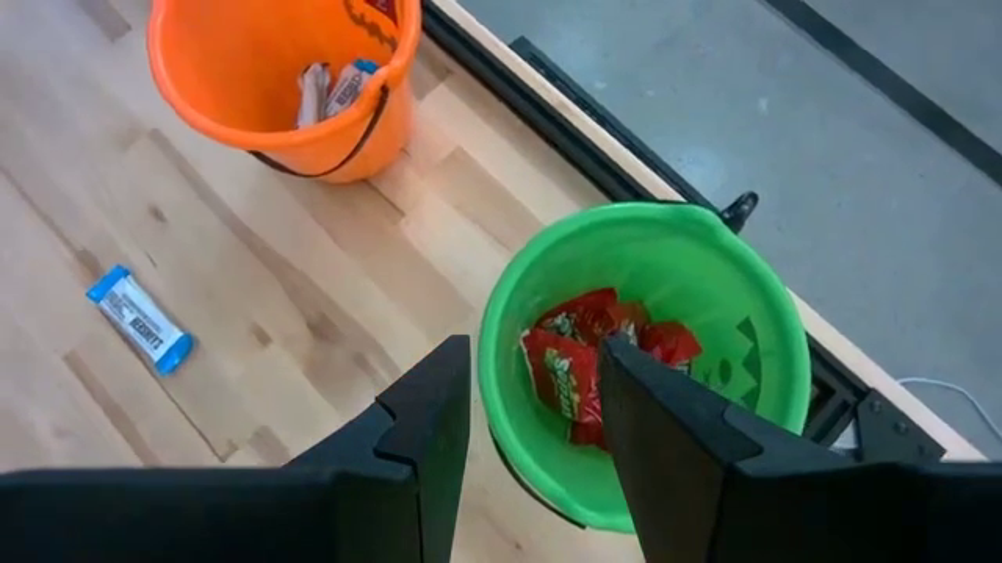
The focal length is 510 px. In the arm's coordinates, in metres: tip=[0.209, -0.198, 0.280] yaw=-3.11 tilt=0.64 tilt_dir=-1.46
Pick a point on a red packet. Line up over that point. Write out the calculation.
Red packet: pixel (561, 360)
Going straight down, the gripper lands at: (536, 403)
Offset right in the picture: about 0.016 m
Offset up in the picture: about 0.025 m
Picture right, in the arm's axes = (cos(yaw), sin(yaw)) = (cos(-3.11), sin(-3.11)) = (-1.000, -0.032)
Picture up, in the arm's axes = (-sin(yaw), cos(yaw)) = (0.032, -1.000)
Move = offset right * picture right + offset up * picture up = 0.016 * (-1.000, -0.032) + 0.025 * (0.032, -1.000) = (-0.015, -0.026) m
Target = tip + move = (0.209, -0.198) + (-0.015, -0.026) = (0.194, -0.224) m
Distance to move = sqrt((-0.015)^2 + (-0.026)^2) = 0.030 m
Lined up to begin with (within 0.02 m)? 0.030 >= 0.02, so no
